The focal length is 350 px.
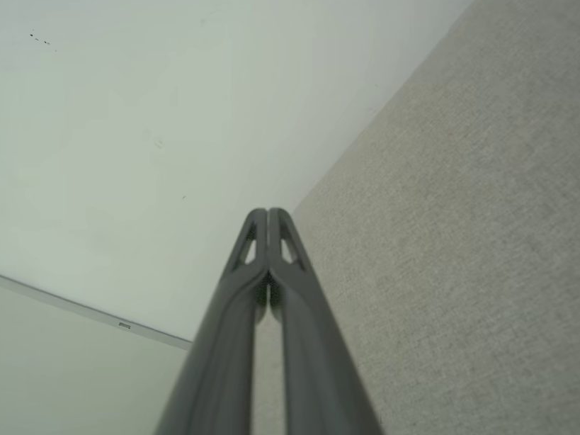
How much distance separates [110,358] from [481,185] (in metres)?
1.152

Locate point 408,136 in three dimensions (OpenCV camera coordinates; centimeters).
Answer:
(11.2, -7.8, 33.3)

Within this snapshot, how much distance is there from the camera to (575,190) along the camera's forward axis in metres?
0.179

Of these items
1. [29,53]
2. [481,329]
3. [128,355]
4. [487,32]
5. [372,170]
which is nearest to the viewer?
[481,329]

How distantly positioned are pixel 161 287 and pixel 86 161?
418mm

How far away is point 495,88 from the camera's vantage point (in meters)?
0.254

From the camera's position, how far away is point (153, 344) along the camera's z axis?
1151 millimetres

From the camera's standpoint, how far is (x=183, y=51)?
21.54 inches

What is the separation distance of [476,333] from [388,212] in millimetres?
130

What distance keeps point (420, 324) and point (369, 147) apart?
0.761 feet

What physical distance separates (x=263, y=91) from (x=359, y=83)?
6.37 inches

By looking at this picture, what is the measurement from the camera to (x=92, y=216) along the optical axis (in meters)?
0.802

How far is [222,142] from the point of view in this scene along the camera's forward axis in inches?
25.74

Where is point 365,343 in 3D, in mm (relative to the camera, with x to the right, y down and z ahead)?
(55, 94, 267)

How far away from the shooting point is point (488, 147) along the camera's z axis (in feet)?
0.778

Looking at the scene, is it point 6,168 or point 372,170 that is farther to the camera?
point 6,168

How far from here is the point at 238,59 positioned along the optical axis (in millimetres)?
554

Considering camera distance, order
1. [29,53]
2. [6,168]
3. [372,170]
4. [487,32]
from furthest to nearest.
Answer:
1. [6,168]
2. [29,53]
3. [372,170]
4. [487,32]

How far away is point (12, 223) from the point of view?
0.834 metres

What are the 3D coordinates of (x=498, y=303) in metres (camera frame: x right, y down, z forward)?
(0.110, 0.045, 0.192)

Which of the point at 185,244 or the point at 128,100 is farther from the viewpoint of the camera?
the point at 185,244

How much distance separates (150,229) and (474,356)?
76.5 cm

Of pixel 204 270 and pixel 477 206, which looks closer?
pixel 477 206
